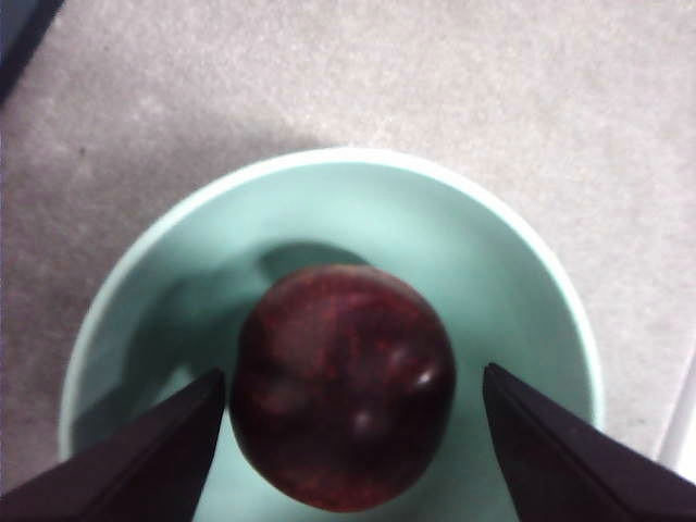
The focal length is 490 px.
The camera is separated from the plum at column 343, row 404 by 4.1 inches.
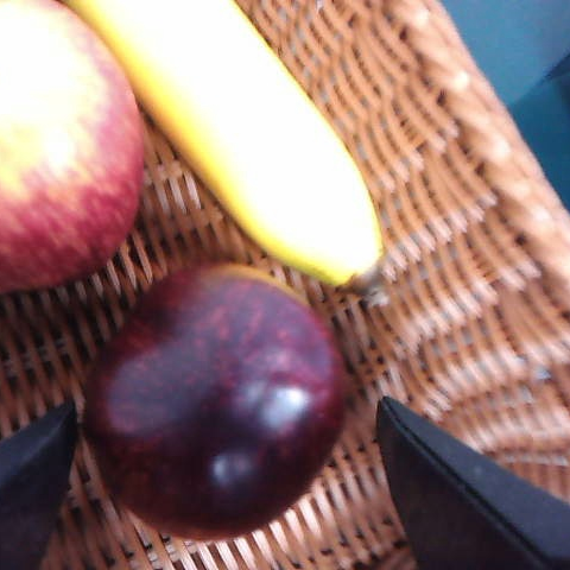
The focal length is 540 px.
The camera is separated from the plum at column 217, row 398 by 4.0 inches.
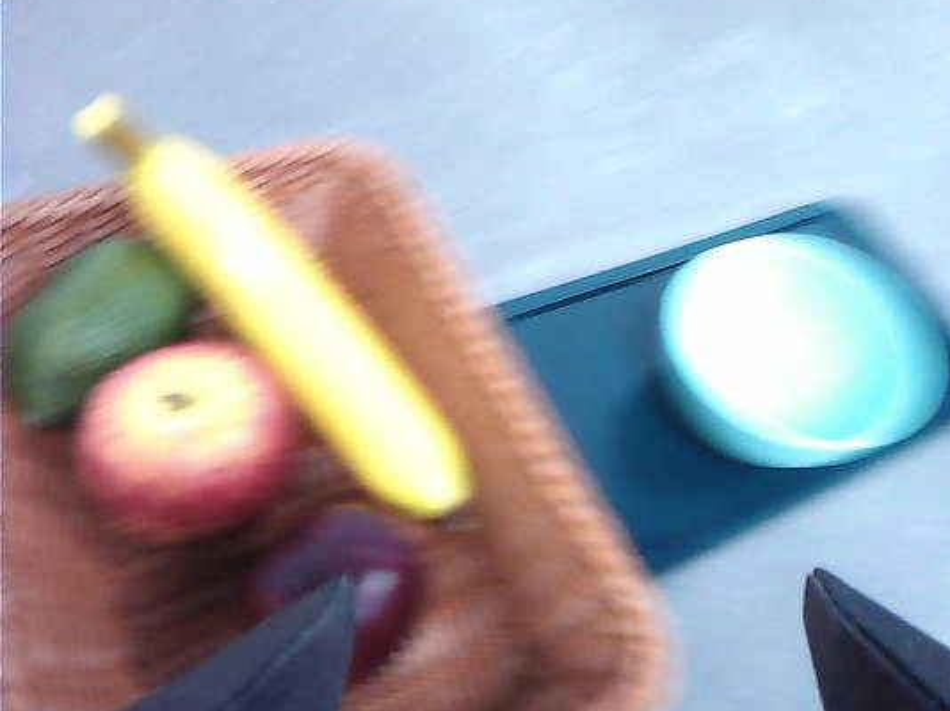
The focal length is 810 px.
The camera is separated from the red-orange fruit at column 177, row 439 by 10.7 inches.
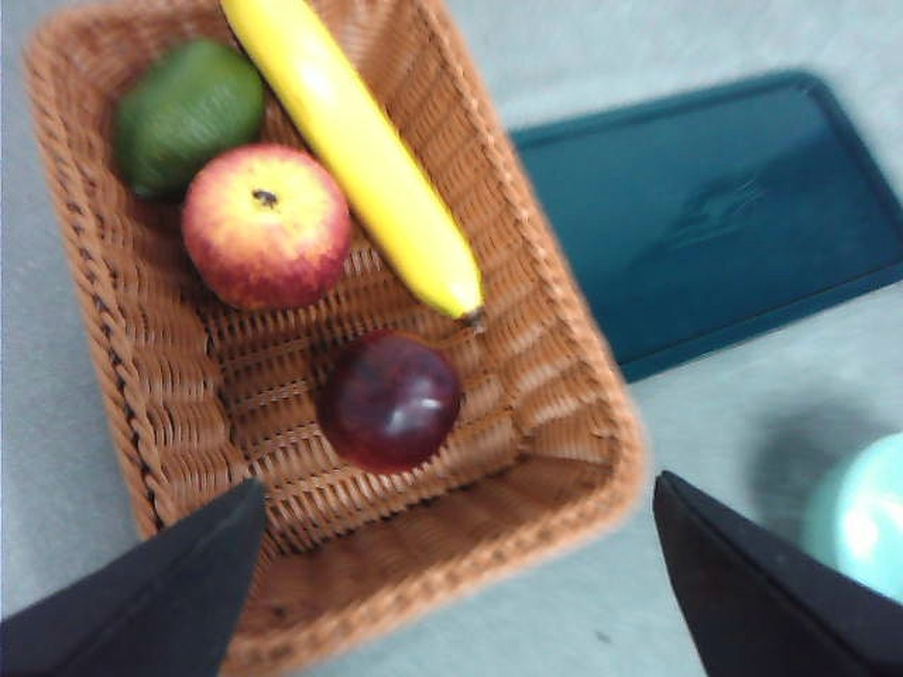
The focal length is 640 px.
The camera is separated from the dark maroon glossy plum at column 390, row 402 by 9.8 inches.
